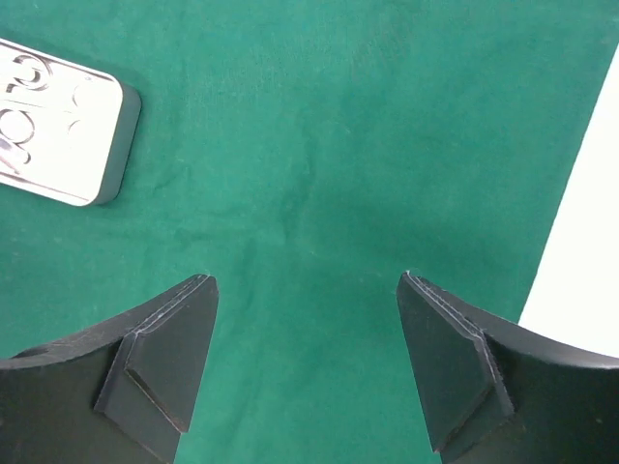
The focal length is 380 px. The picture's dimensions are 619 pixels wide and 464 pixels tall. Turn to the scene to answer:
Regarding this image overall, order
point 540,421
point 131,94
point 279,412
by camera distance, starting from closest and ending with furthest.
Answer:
point 540,421 → point 131,94 → point 279,412

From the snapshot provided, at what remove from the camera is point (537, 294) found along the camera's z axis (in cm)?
28.6

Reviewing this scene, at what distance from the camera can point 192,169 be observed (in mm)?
274

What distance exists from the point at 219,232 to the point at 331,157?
98mm

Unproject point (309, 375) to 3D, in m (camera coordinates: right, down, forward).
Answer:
(0.001, 0.110, 0.289)

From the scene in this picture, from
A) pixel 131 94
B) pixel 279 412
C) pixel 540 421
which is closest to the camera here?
pixel 540 421

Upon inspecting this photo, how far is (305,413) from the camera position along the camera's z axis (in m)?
0.29

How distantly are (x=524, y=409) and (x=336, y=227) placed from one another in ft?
0.71

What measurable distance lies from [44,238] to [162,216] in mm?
90

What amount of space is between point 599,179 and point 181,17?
32.1 centimetres

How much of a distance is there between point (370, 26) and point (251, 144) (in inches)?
4.56

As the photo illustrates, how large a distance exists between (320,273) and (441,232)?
9.3 centimetres

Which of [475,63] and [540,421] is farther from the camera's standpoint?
[475,63]

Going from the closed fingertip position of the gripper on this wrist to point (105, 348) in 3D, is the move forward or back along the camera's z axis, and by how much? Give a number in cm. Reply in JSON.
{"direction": "back", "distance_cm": 7.2}

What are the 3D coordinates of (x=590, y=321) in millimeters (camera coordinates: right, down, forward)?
(217, 70, 289)

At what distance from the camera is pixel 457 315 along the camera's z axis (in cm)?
9.8

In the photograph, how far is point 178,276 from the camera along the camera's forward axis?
0.28 m

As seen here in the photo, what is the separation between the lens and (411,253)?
280 mm

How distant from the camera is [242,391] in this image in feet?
0.95

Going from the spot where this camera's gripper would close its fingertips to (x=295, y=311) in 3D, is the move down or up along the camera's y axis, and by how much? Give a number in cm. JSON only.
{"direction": "down", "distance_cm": 4.1}

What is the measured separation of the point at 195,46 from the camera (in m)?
0.26

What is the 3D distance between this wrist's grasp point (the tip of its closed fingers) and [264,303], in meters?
0.14

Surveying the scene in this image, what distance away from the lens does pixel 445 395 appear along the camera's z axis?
0.332 ft

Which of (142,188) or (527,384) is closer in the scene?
(527,384)

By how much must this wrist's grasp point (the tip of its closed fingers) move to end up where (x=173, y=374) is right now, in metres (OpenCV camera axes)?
(-0.037, 0.024, -0.037)

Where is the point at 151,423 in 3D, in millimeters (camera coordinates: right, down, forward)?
(-40, 49, 96)

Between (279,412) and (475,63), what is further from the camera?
(279,412)
